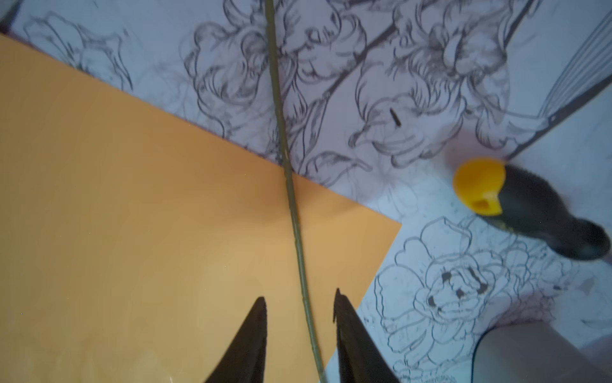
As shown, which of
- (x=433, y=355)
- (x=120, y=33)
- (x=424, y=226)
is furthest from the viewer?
(x=433, y=355)

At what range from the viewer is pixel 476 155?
0.13 meters

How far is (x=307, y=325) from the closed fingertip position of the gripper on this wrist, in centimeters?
6.2

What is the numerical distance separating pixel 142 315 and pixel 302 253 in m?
0.11

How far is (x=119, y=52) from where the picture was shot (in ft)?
0.35

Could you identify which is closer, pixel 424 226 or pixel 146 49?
pixel 146 49

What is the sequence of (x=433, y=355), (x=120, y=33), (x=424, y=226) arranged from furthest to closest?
(x=433, y=355) → (x=424, y=226) → (x=120, y=33)

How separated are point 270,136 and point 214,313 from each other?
11.1 centimetres

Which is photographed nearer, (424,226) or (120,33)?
(120,33)

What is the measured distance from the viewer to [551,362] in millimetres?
130

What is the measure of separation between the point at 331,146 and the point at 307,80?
3.5cm

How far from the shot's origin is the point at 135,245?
0.13 m

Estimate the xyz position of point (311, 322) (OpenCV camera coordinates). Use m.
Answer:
(0.008, 0.084, 0.142)

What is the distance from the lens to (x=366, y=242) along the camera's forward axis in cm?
13.4

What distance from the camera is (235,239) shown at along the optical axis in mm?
129

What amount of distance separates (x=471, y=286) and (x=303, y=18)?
0.607 ft

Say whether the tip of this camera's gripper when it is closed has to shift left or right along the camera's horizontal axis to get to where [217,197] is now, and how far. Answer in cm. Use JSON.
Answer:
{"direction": "left", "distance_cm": 4.6}

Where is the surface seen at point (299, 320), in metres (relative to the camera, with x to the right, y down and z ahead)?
(-0.001, 0.084, 0.143)

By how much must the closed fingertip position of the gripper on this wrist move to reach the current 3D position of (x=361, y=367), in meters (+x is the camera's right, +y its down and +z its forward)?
(0.018, -0.003, -0.035)

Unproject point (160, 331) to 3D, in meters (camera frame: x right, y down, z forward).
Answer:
(-0.090, 0.087, 0.138)

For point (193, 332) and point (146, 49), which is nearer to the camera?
point (146, 49)

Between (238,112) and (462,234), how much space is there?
0.15 metres

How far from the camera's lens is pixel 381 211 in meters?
0.13

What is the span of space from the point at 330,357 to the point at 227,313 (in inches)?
3.07

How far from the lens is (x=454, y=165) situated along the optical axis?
12.7 cm

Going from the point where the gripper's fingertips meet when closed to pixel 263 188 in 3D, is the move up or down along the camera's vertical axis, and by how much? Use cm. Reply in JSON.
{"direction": "up", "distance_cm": 4.9}

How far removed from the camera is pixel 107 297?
13.2 cm
